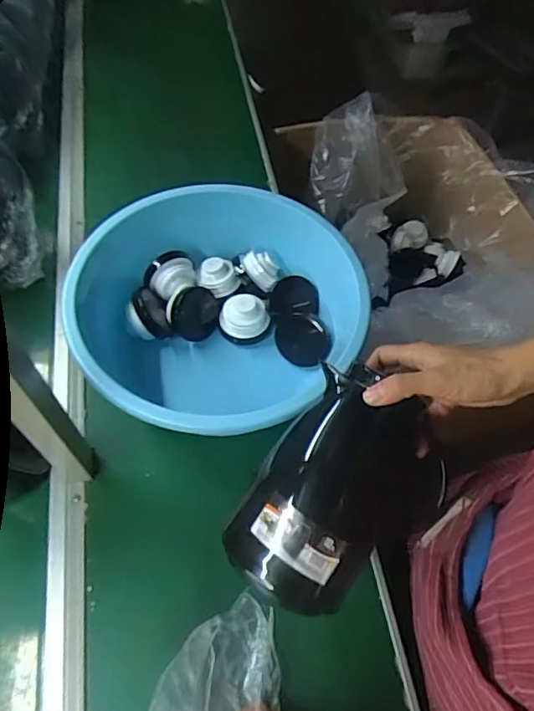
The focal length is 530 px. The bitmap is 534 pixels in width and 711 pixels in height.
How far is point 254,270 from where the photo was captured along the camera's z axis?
747mm

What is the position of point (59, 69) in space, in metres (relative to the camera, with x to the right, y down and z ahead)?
(-0.395, -0.547, 1.002)

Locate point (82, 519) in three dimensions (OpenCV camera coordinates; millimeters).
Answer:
(-216, 192, 615)

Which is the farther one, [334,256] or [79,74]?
[79,74]

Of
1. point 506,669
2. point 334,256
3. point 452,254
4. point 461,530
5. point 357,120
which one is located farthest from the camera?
point 452,254

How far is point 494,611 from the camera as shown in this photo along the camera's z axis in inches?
15.82

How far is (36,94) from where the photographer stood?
0.919 meters

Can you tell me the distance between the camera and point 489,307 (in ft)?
2.365

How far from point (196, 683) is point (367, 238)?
33.90 inches

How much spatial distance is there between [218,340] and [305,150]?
0.561 metres

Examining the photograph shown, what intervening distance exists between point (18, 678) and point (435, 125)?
1.115m

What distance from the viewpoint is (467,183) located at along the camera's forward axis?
1.028m

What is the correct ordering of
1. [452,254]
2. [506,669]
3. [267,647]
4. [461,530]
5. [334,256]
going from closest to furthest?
[506,669]
[461,530]
[267,647]
[334,256]
[452,254]

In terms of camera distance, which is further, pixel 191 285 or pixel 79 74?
pixel 79 74

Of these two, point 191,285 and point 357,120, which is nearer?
point 191,285

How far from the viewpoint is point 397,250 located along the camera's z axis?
3.748ft

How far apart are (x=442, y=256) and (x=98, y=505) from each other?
0.902m

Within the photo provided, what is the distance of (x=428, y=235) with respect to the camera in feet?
4.005

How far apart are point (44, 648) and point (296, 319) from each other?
1.636 ft

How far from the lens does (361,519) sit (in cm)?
51.4

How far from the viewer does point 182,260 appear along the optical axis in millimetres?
740

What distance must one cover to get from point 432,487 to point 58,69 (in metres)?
0.993

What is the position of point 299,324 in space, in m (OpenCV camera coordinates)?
(0.047, -0.045, 0.759)
